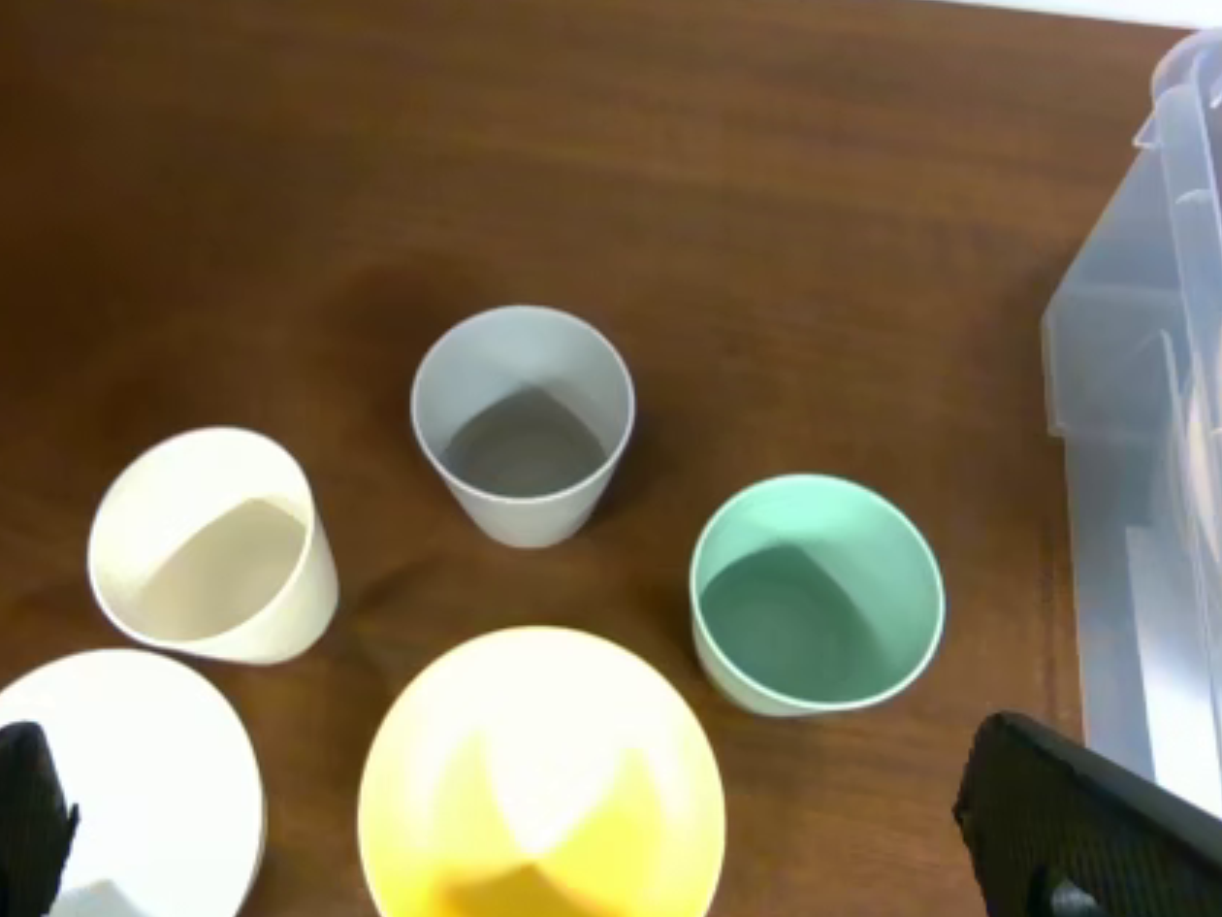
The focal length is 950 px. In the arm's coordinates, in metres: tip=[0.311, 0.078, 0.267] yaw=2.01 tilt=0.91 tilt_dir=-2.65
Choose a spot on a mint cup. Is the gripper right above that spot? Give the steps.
Mint cup: pixel (816, 577)
Spot straight below the gripper: (565, 863)
Gap right in the picture ≈ 0.099 m
Gap up in the picture ≈ 0.103 m
Picture right, in the arm's axes = (cos(yaw), sin(yaw)) = (cos(2.01), sin(2.01)) = (-0.425, 0.905)
Picture up, in the arm's axes = (-sin(yaw), cos(yaw)) = (-0.905, -0.425)
Move = gap right · picture right + gap up · picture up = 0.099 · (-0.425, 0.905) + 0.103 · (-0.905, -0.425) = (-0.135, 0.046) m
Goal = tip + move = (0.311, 0.078) + (-0.135, 0.046) = (0.176, 0.124) m
Distance to move = √((-0.135)² + 0.046²) = 0.143 m
Lined up (within 0.02 m)? 0.143 ≥ 0.02, so no
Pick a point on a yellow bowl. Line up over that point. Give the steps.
Yellow bowl: pixel (542, 822)
Spot straight below the gripper: (565, 863)
Gap right in the picture ≈ -0.008 m
Gap up in the picture ≈ 0.014 m
Picture right, in the arm's axes = (cos(yaw), sin(yaw)) = (cos(2.01), sin(2.01)) = (-0.425, 0.905)
Picture up, in the arm's axes = (-sin(yaw), cos(yaw)) = (-0.905, -0.425)
Move = gap right · picture right + gap up · picture up = -0.008 · (-0.425, 0.905) + 0.014 · (-0.905, -0.425) = (-0.009, -0.013) m
Goal = tip + move = (0.311, 0.078) + (-0.009, -0.013) = (0.302, 0.065) m
Distance to move = √((-0.009)² + (-0.013)²) = 0.016 m
Lined up to begin with (within 0.02 m)? 0.016 < 0.02, so yes
